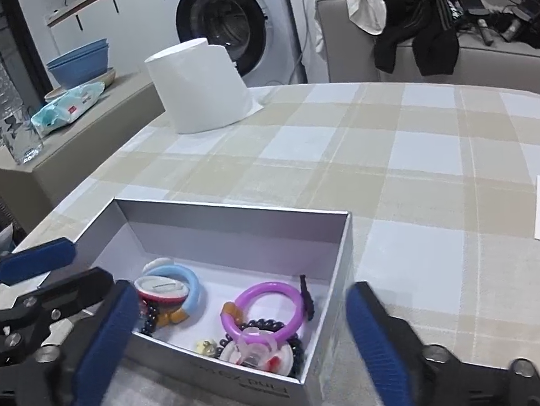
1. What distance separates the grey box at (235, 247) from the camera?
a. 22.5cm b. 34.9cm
a
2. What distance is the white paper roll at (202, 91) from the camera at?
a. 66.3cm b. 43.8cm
b
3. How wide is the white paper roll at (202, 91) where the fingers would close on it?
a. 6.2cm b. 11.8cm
b
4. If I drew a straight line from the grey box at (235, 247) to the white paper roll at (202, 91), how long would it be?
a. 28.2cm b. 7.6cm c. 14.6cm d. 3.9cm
a
